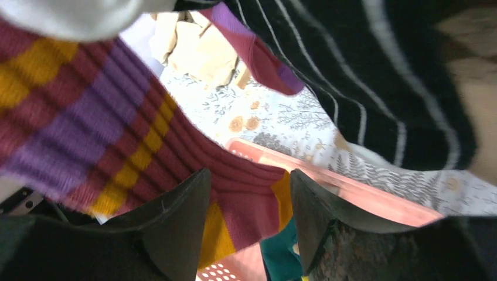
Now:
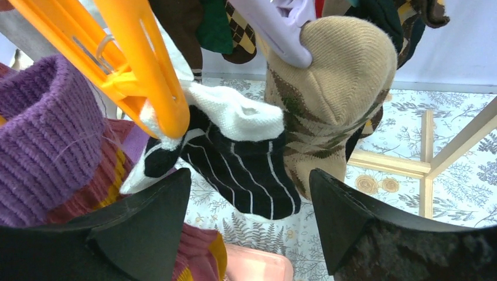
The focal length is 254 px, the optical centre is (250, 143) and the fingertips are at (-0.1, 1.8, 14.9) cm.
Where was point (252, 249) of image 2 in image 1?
[387, 193]
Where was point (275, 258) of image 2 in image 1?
[421, 211]
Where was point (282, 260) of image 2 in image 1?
[432, 216]
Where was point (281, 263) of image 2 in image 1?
[430, 218]
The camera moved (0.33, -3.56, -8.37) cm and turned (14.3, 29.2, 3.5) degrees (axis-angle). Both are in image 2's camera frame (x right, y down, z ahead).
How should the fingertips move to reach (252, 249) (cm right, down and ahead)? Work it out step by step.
In image 1: (387, 193)
Lens distortion: small
Corrected for the turn = (387, 193) rotated by (-14.3, -29.2, -3.5) degrees = (254, 249)
Parallax in x = 254 - 252 = 2 px, too small to triangulate
Estimated depth ≈ 35.5 cm
Right of the camera = (x - centre x) · depth / focal length = (252 - 250) · 35.5 / 254 = 0.3 cm
Down from the camera = (y - centre y) · depth / focal length = (249 - 143) · 35.5 / 254 = 14.8 cm
From the fingertips = (right, down, depth) - fingertips = (0.3, 14.8, 35.5) - (-0.1, 1.8, 14.9) = (0.4, 13.0, 20.6) cm
Would closing now pinch that exact spot? no
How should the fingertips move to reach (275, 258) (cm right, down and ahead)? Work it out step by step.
In image 1: (421, 211)
Lens distortion: small
Corrected for the turn = (421, 211) rotated by (-14.3, -29.2, -3.5) degrees = (283, 260)
Parallax in x = 283 - 275 = 8 px, too small to triangulate
Estimated depth ≈ 34.5 cm
Right of the camera = (x - centre x) · depth / focal length = (275 - 250) · 34.5 / 254 = 3.4 cm
Down from the camera = (y - centre y) · depth / focal length = (258 - 143) · 34.5 / 254 = 15.6 cm
From the fingertips = (right, down, depth) - fingertips = (3.4, 15.6, 34.5) - (-0.1, 1.8, 14.9) = (3.5, 13.8, 19.6) cm
Would closing now pinch that exact spot? no
